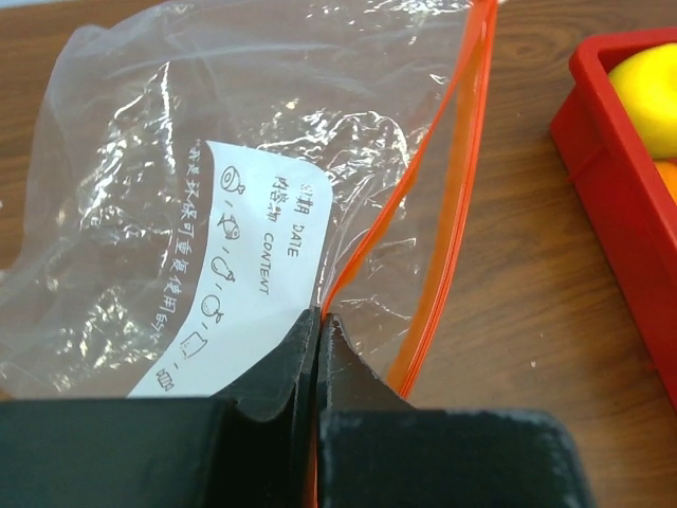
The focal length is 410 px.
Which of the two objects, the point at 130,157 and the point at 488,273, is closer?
the point at 130,157

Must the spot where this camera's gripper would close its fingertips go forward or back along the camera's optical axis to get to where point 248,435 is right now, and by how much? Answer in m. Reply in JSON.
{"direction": "back", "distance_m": 0.107}

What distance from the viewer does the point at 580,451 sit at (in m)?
0.257

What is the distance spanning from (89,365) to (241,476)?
169 mm

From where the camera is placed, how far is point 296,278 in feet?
0.483

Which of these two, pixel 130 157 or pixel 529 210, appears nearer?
pixel 130 157

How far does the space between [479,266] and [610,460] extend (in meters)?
0.146

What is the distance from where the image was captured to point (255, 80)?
22.1cm

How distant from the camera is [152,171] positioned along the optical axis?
19.9 centimetres

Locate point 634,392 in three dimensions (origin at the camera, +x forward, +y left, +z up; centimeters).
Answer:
(27.2, -19.2, -9.0)

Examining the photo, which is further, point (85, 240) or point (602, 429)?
point (602, 429)

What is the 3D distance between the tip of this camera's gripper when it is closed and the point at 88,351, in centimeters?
11.1

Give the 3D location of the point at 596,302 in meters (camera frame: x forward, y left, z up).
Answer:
(0.294, -0.180, -0.032)

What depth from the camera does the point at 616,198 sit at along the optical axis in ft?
0.911

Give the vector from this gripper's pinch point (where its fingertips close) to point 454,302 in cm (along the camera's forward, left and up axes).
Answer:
(14.1, -8.5, -0.7)

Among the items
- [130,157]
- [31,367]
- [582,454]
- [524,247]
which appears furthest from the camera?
[524,247]

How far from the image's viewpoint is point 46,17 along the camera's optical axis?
36.9 centimetres

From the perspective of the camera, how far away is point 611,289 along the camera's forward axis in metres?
0.298

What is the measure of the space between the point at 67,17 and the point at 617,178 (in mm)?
474

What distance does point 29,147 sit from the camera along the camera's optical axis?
1.046 ft

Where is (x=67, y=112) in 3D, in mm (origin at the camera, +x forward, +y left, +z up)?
(214, 146, 76)

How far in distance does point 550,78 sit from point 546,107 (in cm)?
3.5

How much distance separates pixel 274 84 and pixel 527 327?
22.6cm

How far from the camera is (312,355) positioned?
10.6cm

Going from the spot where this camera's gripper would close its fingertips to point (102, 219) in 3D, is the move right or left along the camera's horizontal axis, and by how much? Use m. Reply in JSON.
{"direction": "left", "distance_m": 0.108}

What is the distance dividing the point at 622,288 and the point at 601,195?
6.8 centimetres

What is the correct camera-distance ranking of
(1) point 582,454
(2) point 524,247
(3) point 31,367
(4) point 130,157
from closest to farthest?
(3) point 31,367 → (4) point 130,157 → (1) point 582,454 → (2) point 524,247
